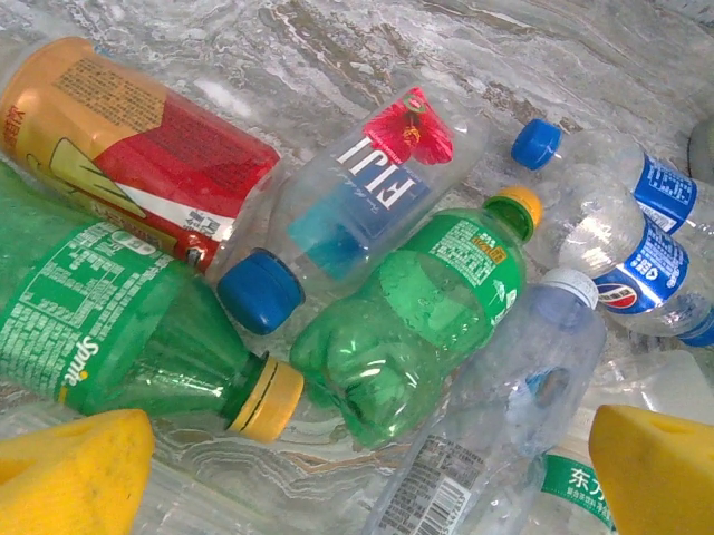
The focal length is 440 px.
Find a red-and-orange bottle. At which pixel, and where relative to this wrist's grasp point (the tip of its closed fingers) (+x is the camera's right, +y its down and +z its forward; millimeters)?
[135, 146], offset (-82, -78, 61)

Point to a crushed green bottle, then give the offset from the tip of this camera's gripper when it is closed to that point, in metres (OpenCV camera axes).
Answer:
(413, 313), offset (0.019, -0.017, 0.083)

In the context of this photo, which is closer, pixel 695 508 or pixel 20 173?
pixel 695 508

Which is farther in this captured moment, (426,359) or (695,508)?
(426,359)

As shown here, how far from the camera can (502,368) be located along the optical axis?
20.0 cm

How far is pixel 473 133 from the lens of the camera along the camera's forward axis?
0.234 metres

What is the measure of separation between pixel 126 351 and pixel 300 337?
6.7 cm

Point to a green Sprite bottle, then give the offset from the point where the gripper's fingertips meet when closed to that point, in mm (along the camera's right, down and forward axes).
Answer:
(113, 323), offset (-76, -18, 37)

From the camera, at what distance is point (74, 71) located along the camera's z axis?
15.3 cm

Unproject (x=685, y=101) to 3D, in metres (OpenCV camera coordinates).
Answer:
(0.328, -0.169, 0.439)

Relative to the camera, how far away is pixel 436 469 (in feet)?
0.552

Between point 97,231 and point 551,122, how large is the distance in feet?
1.074

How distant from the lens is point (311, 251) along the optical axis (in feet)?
0.595

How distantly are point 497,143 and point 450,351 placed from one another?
0.192m

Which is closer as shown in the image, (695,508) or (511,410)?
(695,508)

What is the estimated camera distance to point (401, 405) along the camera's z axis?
0.547 feet

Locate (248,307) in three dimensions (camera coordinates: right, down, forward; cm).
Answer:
(-4.4, 1.5, 16.7)

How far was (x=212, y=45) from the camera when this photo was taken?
248mm

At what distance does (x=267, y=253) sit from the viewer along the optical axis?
176 millimetres

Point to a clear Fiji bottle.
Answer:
[357, 201]

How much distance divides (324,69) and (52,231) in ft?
0.631
